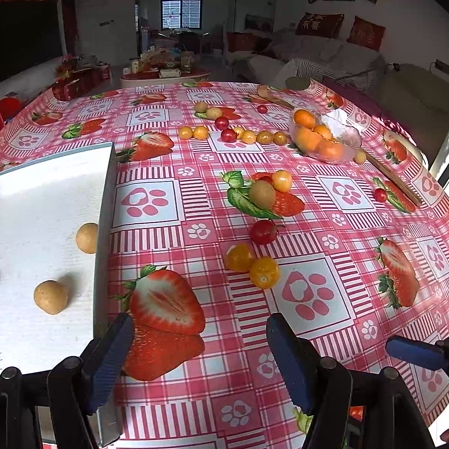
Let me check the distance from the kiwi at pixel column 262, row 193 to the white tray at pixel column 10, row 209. 29.8 centimeters
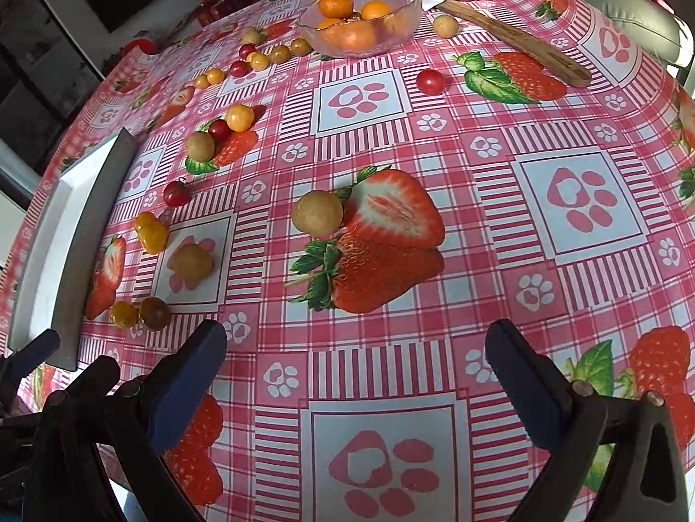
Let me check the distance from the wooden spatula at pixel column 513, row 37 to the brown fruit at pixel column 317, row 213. 24.0 centimeters
